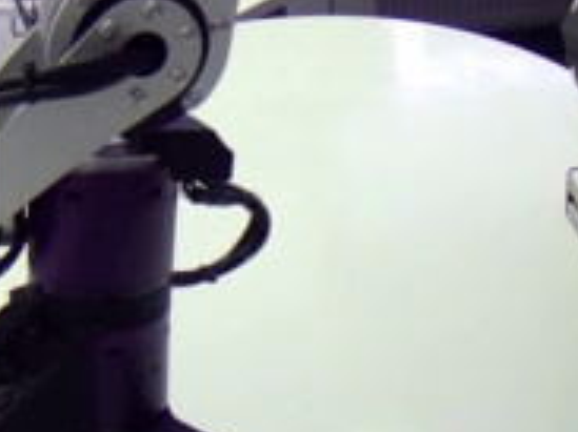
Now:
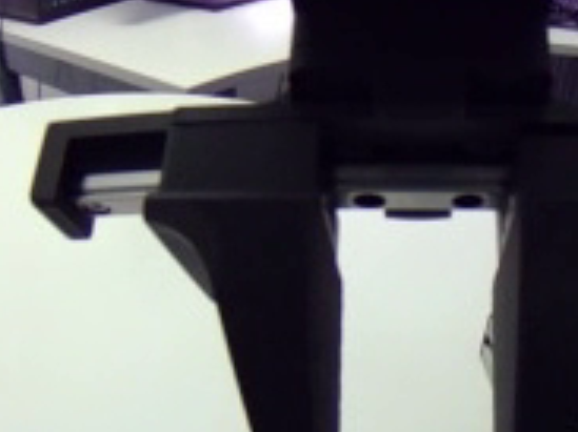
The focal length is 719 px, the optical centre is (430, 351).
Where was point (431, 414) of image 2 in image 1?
[523, 280]
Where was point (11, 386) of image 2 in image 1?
hidden
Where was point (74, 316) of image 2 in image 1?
hidden
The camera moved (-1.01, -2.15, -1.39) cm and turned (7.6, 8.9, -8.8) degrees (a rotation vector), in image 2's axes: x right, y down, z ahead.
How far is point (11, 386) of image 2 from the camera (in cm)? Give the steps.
In image 1: hidden, so can't triangulate
Estimated depth ≈ 42.4 cm
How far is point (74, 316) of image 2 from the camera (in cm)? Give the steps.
In image 1: hidden, so can't triangulate
Estimated depth ≈ 48.4 cm
